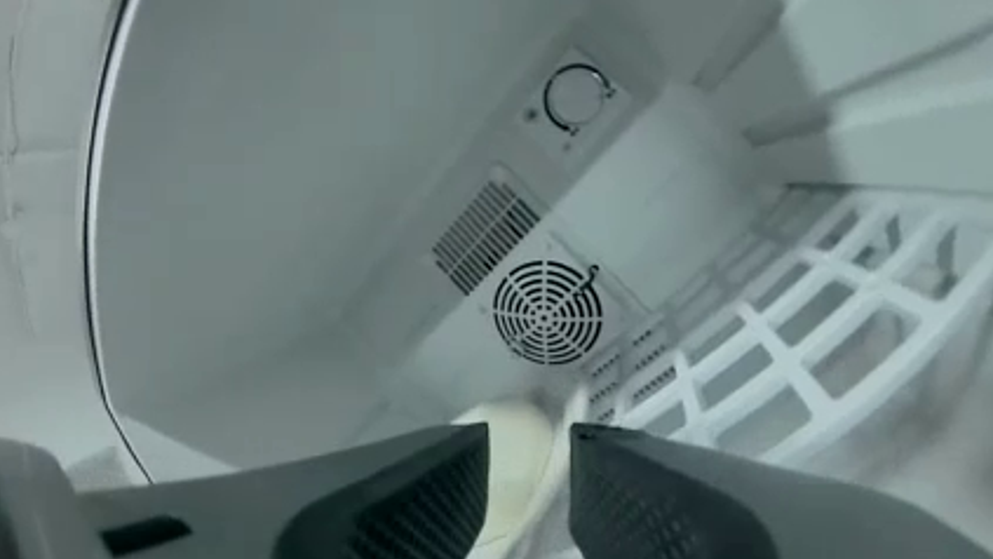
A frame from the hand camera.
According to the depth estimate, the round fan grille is 9.6 inches from the camera.
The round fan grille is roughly 3.1 inches across.
